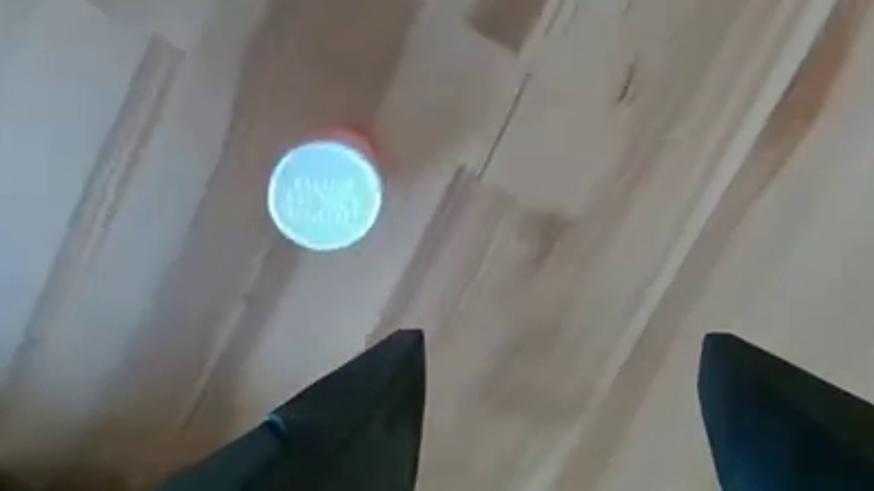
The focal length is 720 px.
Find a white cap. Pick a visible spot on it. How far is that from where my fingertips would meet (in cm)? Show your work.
Where the fingertips would meet: at (577, 368), depth: about 11.0 cm
White cap: at (326, 184), depth: about 17.3 cm
Ahead = object depth - fingertip depth = 17.3 - 11.0 = 6.3 cm
Right of the fingertips: about -5.5 cm
Down from the fingertips: about -3.3 cm
Straight-line distance = sqrt(ahead^2 + right^2 + down^2) = sqrt(6.3^2 + (-5.5)^2 + (-3.3)^2) = 9.0 cm
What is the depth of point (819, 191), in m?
0.262
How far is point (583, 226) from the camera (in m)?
0.252
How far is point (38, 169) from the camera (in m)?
0.219
